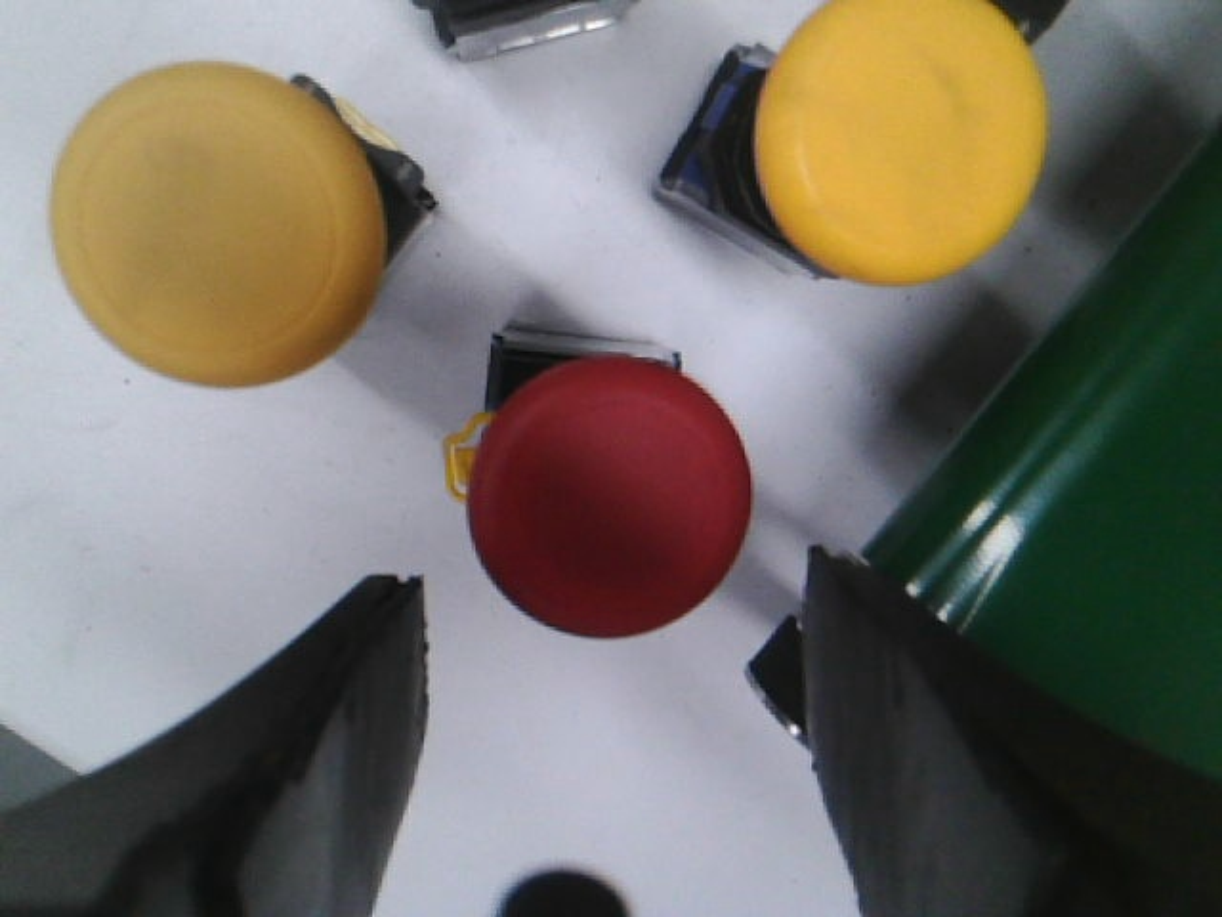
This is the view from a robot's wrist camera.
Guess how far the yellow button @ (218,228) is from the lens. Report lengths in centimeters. Approx. 11.3cm.
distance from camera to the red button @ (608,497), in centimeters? Approx. 12.5cm.
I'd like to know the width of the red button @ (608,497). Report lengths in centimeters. Approx. 3.8cm.
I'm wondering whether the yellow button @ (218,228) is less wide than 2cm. No.
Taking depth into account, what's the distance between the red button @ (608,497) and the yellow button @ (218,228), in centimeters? Approx. 5.8cm.
